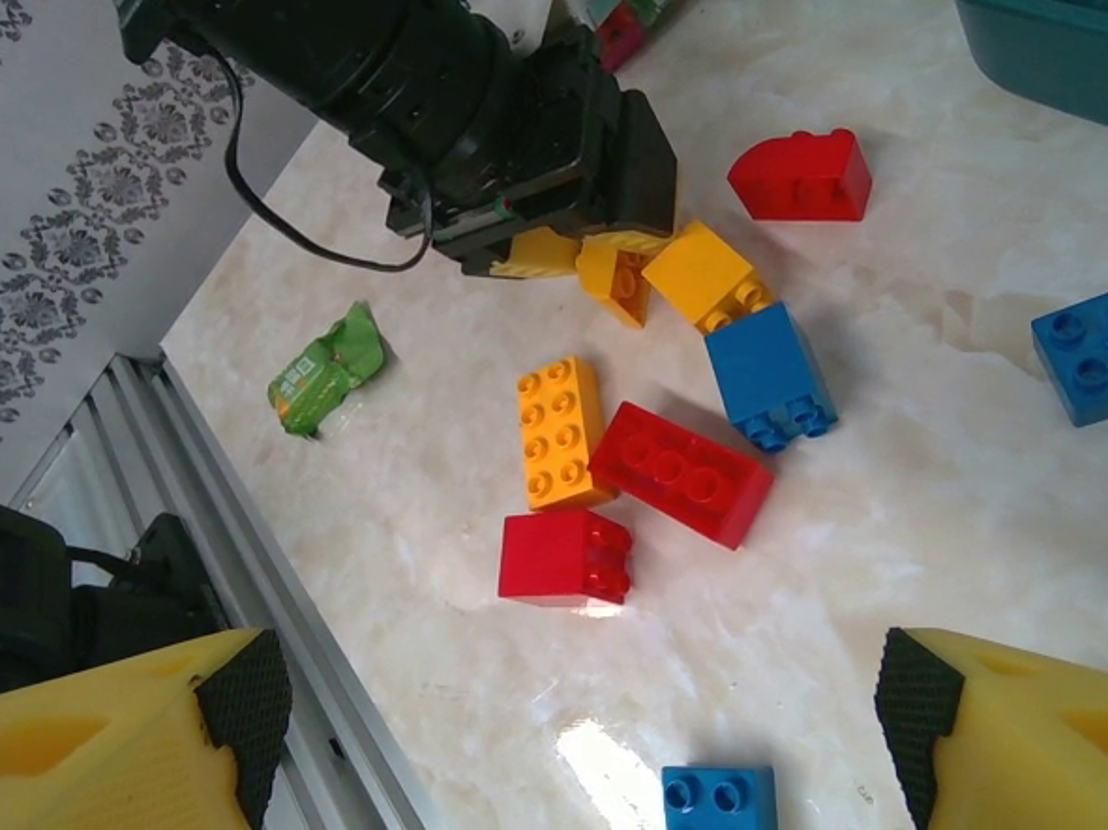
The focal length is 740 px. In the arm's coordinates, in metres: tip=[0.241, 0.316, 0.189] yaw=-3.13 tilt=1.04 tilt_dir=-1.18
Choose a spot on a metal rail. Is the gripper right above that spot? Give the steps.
Metal rail: pixel (240, 534)
Spot straight below the gripper: (889, 725)
Gap right in the image ≈ -0.355 m
Gap up in the image ≈ 0.117 m
Image right, in the arm's axes = (cos(yaw), sin(yaw)) = (cos(-3.13), sin(-3.13)) = (-1.000, -0.012)
Image up, in the arm's axes = (-sin(yaw), cos(yaw)) = (0.012, -1.000)
Move = gap right * image right + gap up * image up = -0.355 * (-1.000, -0.012) + 0.117 * (0.012, -1.000) = (0.356, -0.113) m
Target = tip + move = (0.241, 0.316) + (0.356, -0.113) = (0.597, 0.203) m
Distance to move = sqrt(0.356^2 + (-0.113)^2) = 0.374 m
Lined up (within 0.02 m)? 0.374 >= 0.02, so no
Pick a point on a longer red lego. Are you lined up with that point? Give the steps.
Longer red lego: pixel (679, 473)
Spot straight below the gripper: (889, 725)
Gap right in the image ≈ -0.053 m
Gap up in the image ≈ 0.086 m
Image right, in the arm's axes = (cos(yaw), sin(yaw)) = (cos(-3.13), sin(-3.13)) = (-1.000, -0.012)
Image up, in the arm's axes = (-sin(yaw), cos(yaw)) = (0.012, -1.000)
Move = gap right * image right + gap up * image up = -0.053 * (-1.000, -0.012) + 0.086 * (0.012, -1.000) = (0.054, -0.085) m
Target = tip + move = (0.241, 0.316) + (0.054, -0.085) = (0.295, 0.231) m
Distance to move = sqrt(0.054^2 + (-0.085)^2) = 0.101 m
Lined up (within 0.02 m)? 0.101 >= 0.02, so no
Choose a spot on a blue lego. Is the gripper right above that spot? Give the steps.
Blue lego: pixel (769, 375)
Spot straight below the gripper: (889, 725)
Gap right in the image ≈ -0.013 m
Gap up in the image ≈ 0.110 m
Image right, in the arm's axes = (cos(yaw), sin(yaw)) = (cos(-3.13), sin(-3.13)) = (-1.000, -0.012)
Image up, in the arm's axes = (-sin(yaw), cos(yaw)) = (0.012, -1.000)
Move = gap right * image right + gap up * image up = -0.013 * (-1.000, -0.012) + 0.110 * (0.012, -1.000) = (0.014, -0.110) m
Target = tip + move = (0.241, 0.316) + (0.014, -0.110) = (0.255, 0.206) m
Distance to move = sqrt(0.014^2 + (-0.110)^2) = 0.111 m
Lined up (within 0.02 m)? 0.111 >= 0.02, so no
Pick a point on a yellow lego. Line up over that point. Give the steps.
Yellow lego: pixel (559, 431)
Spot straight below the gripper: (889, 725)
Gap right in the image ≈ -0.107 m
Gap up in the image ≈ 0.115 m
Image right, in the arm's axes = (cos(yaw), sin(yaw)) = (cos(-3.13), sin(-3.13)) = (-1.000, -0.012)
Image up, in the arm's axes = (-sin(yaw), cos(yaw)) = (0.012, -1.000)
Move = gap right * image right + gap up * image up = -0.107 * (-1.000, -0.012) + 0.115 * (0.012, -1.000) = (0.108, -0.114) m
Target = tip + move = (0.241, 0.316) + (0.108, -0.114) = (0.349, 0.202) m
Distance to move = sqrt(0.108^2 + (-0.114)^2) = 0.157 m
Lined up before moving (within 0.02 m)? 0.157 >= 0.02, so no
